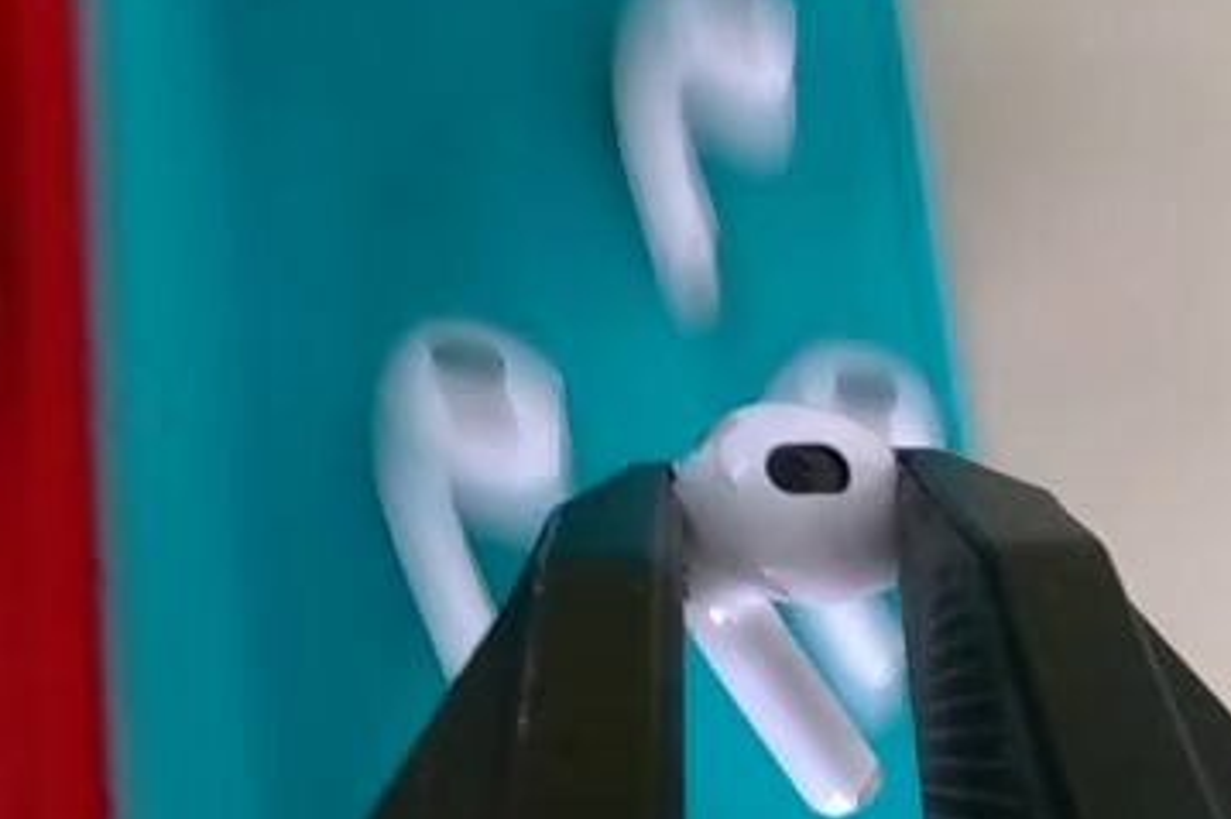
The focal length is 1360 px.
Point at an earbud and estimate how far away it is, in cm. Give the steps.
Pixel: (711, 25)
Edges: (618, 131), (793, 131)
Apparent size = 793 - 618 = 175 px
Actual size ~ 2.2 cm
Distance from the camera = focal length * actual size / apparent size = 1360 * 2.2 / 175 = 17.1 cm
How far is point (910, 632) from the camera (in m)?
0.09
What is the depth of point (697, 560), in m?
0.10
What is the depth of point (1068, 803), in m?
0.06
